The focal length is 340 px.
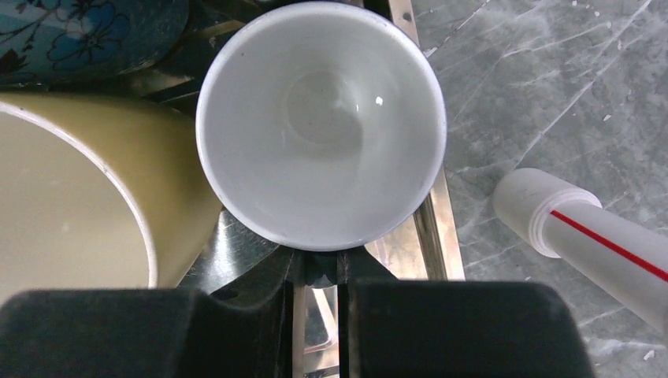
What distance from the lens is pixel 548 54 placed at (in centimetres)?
17.4

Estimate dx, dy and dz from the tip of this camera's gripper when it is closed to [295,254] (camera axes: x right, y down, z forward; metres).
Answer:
(-0.008, 0.002, -0.045)

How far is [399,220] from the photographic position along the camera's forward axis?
0.104 meters

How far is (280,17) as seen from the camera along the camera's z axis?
0.084 m

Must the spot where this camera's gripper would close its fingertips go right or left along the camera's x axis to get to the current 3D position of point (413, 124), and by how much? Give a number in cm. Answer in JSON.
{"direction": "right", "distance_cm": 2.9}

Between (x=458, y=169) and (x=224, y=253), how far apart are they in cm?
14.3

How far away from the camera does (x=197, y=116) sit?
0.295 feet

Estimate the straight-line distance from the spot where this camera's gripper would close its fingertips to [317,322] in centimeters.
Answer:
9.7

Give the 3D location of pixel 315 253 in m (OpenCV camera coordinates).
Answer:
(-0.009, 0.025, 0.127)

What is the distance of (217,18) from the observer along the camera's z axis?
0.164 meters

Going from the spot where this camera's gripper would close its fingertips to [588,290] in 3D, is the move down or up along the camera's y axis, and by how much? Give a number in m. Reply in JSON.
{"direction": "down", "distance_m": 0.048}

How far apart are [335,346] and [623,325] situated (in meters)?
0.193

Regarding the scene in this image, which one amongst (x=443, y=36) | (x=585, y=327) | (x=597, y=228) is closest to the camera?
(x=597, y=228)

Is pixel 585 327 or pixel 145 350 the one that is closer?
pixel 145 350

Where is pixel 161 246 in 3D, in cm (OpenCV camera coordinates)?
(-4.7, 1.6, 9.0)

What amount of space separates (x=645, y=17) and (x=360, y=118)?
0.157 m

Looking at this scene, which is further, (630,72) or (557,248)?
(630,72)

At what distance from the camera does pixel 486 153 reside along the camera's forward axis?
0.189 meters

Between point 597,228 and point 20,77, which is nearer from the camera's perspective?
point 20,77

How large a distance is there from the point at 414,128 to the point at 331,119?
48 millimetres

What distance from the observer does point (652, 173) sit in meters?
0.195

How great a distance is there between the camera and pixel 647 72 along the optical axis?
0.178m

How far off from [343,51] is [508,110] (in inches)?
4.50

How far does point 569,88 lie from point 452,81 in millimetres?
63

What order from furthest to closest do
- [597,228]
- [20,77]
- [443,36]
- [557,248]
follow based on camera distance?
[443,36] → [557,248] → [597,228] → [20,77]

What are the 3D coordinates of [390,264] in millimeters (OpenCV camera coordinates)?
(30, 47, 207)

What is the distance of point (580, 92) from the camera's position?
18.0 centimetres
